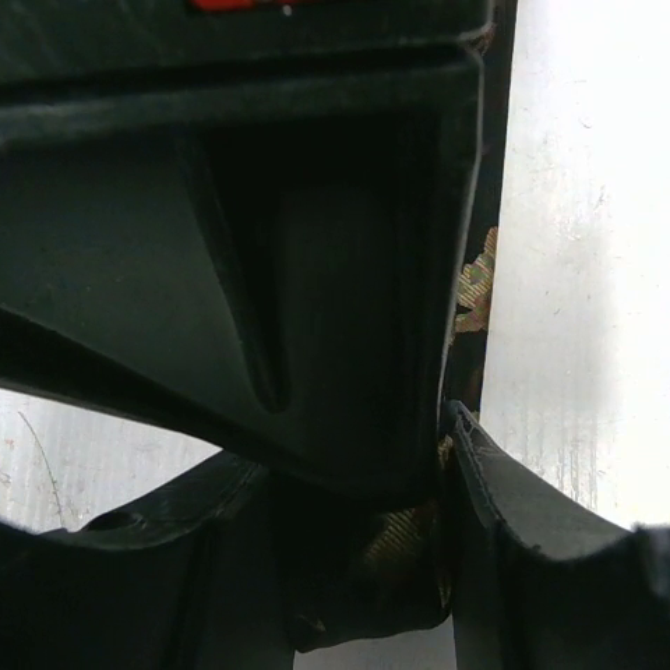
Distance between end-effector fingertips and the fabric at [408, 536]?
Distance from the claw tips to the fabric at [408, 536] is estimated at 1.6 in.
